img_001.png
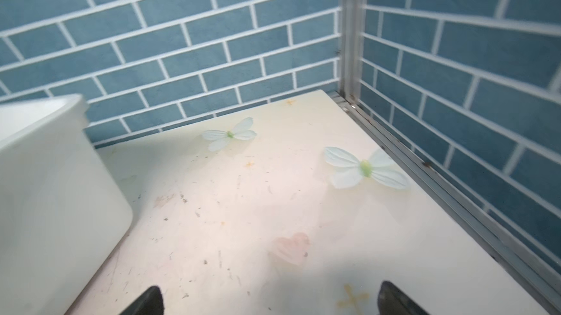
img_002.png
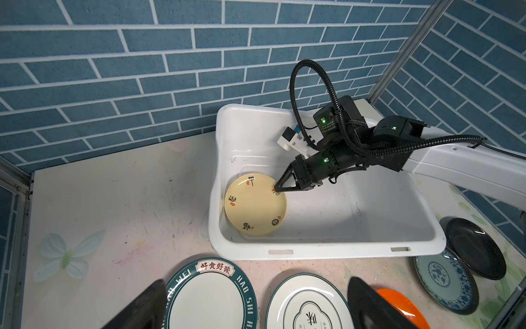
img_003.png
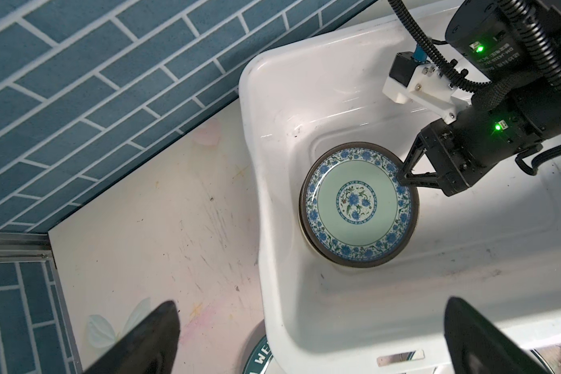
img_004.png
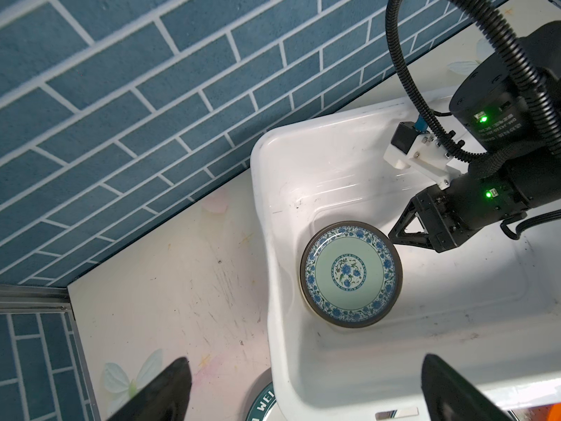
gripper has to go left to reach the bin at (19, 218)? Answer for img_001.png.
yes
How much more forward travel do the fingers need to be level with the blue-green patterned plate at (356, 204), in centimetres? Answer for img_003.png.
24.4 cm
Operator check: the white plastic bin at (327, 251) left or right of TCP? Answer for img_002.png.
right
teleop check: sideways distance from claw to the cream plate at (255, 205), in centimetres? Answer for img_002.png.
right 0.3 cm
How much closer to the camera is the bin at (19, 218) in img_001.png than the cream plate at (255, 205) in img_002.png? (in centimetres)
29.7 cm
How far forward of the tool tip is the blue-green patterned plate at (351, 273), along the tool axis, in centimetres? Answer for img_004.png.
24.2 cm
